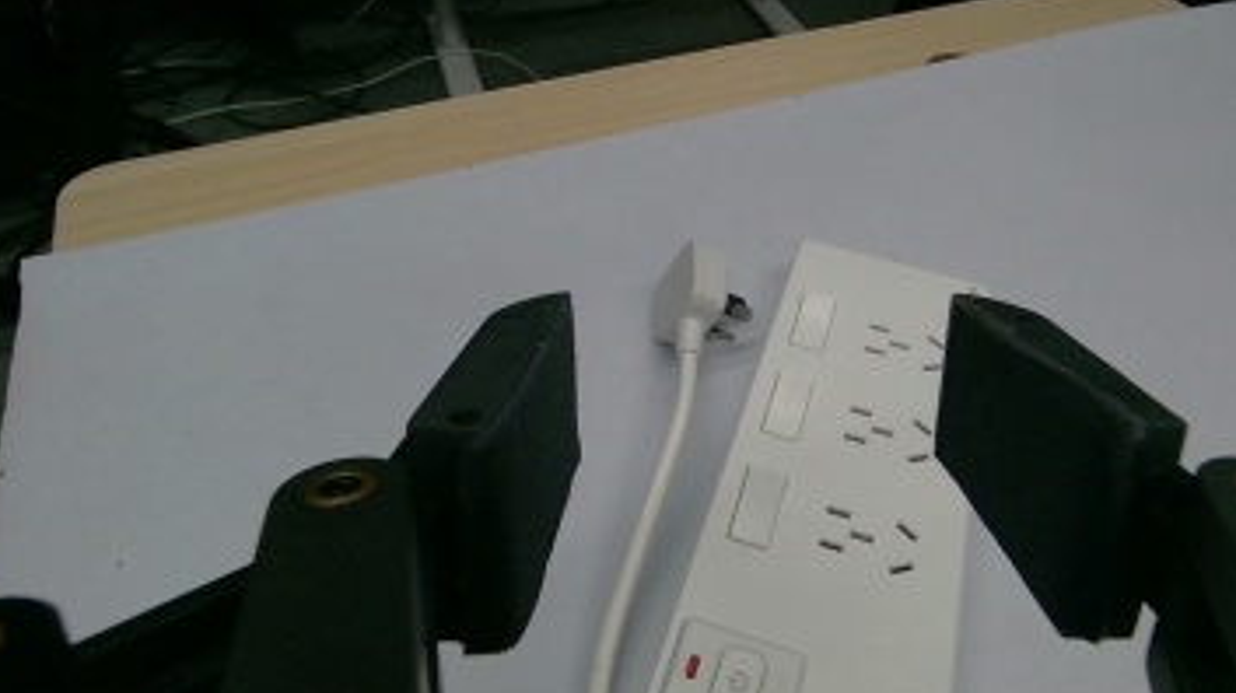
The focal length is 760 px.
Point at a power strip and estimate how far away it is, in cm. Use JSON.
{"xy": [810, 642], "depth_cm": 23.0}
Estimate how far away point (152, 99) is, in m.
1.413
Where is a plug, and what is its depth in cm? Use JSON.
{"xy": [698, 306], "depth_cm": 30.6}
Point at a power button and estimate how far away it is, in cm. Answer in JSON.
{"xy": [740, 670], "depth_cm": 22.1}
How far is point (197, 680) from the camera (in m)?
0.065
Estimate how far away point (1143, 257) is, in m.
0.388
